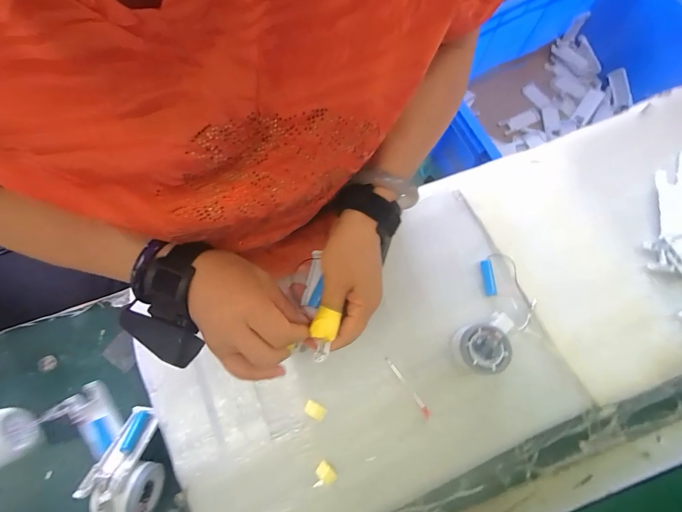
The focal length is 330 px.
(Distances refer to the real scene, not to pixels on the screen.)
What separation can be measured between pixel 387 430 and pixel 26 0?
1.539 feet

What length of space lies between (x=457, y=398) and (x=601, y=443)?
0.613ft

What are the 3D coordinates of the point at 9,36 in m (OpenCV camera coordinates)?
(-0.148, -0.098, 0.149)

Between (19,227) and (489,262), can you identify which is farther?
(489,262)

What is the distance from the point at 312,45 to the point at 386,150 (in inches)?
5.05

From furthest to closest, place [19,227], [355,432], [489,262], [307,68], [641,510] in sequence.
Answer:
1. [641,510]
2. [489,262]
3. [355,432]
4. [19,227]
5. [307,68]

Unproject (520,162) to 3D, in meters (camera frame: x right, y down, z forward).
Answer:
(0.273, -0.141, 0.506)

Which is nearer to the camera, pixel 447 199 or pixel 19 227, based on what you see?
pixel 19 227

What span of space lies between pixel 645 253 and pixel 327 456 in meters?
0.511

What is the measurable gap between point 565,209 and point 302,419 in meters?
0.470

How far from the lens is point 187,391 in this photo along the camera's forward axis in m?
0.430

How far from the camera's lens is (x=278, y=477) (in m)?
0.414

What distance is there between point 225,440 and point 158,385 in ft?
0.370

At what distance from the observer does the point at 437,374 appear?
1.416ft

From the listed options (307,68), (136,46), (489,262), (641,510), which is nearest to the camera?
(136,46)

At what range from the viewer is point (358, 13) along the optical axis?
173mm

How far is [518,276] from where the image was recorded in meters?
0.457

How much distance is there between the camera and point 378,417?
42.4cm

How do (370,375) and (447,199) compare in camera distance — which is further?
(447,199)

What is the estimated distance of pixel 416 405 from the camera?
1.390 feet

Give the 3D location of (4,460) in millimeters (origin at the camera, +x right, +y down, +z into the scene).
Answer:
(-388, 236, 385)

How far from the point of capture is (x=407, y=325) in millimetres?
453

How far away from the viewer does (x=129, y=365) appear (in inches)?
17.78
